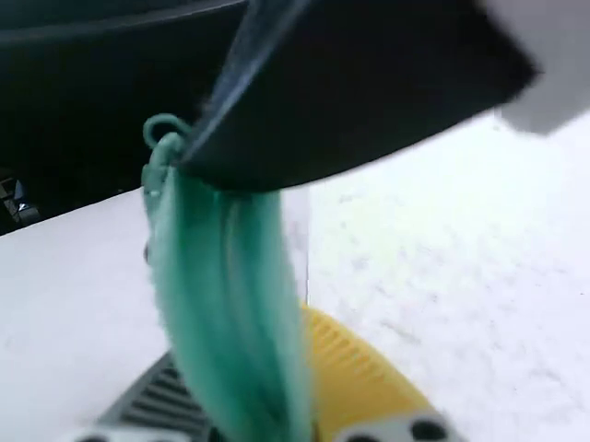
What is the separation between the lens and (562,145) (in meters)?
0.52

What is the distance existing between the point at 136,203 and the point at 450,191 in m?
0.36

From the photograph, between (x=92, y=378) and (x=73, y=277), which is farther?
(x=73, y=277)

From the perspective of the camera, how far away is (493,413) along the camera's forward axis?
0.853 feet

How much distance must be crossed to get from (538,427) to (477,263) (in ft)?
0.48

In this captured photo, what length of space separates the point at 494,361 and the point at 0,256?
0.48 m

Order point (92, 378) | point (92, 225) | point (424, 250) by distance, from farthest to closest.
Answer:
point (92, 225), point (424, 250), point (92, 378)

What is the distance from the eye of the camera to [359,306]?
340 millimetres

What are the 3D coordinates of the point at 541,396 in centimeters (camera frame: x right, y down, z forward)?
(15.7, 11.1, 26.6)

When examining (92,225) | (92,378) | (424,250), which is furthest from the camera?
(92,225)

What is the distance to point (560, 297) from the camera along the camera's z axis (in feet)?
1.07

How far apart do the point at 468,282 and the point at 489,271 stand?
0.080 ft

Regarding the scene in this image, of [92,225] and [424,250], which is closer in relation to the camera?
[424,250]

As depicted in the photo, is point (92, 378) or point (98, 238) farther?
point (98, 238)

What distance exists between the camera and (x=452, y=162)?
0.51 m

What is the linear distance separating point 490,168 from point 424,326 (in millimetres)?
258

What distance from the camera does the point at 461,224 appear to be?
41.1 centimetres

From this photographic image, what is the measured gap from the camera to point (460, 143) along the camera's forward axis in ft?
1.77

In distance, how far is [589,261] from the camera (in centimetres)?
35.6

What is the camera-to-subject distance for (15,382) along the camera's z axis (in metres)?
0.32

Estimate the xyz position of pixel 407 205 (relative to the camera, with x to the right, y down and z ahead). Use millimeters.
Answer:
(121, -18, 445)

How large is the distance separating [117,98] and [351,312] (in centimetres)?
42.3

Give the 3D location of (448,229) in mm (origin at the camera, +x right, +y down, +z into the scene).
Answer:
(149, 7, 407)
